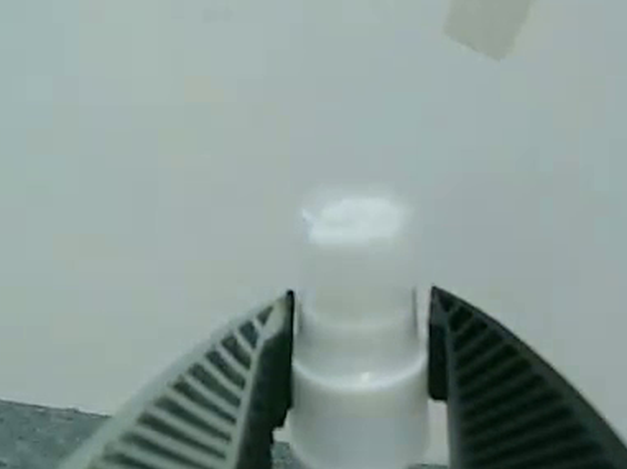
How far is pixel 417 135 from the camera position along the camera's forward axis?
22.80 inches

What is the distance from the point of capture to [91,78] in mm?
524

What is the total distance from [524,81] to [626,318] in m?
0.260

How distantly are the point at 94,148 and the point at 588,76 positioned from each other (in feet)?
1.268

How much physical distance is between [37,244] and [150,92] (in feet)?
0.443

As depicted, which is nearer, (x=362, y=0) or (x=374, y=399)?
(x=374, y=399)

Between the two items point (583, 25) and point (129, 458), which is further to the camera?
point (583, 25)

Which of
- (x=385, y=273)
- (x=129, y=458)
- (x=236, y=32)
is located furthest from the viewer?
(x=236, y=32)

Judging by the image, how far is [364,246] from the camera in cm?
11.8

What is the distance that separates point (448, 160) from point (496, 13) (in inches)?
4.76

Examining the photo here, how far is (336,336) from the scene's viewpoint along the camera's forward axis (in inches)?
4.81

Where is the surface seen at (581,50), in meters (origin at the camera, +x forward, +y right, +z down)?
(0.575, 0.216, -0.149)

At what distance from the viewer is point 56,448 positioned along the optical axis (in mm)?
548

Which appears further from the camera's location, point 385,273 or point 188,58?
point 188,58

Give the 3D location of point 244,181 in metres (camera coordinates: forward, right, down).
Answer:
(0.567, -0.052, -0.040)

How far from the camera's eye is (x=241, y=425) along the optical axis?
0.318 feet

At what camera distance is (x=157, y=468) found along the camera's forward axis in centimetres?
8.9

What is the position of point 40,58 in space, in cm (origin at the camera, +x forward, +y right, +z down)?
(51.4, -18.2, -11.9)

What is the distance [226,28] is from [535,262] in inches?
12.93

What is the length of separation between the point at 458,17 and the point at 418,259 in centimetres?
19.9

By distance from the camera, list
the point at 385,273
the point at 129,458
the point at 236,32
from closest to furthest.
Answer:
the point at 129,458
the point at 385,273
the point at 236,32

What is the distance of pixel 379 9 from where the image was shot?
0.539 meters

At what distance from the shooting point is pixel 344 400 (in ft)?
0.404
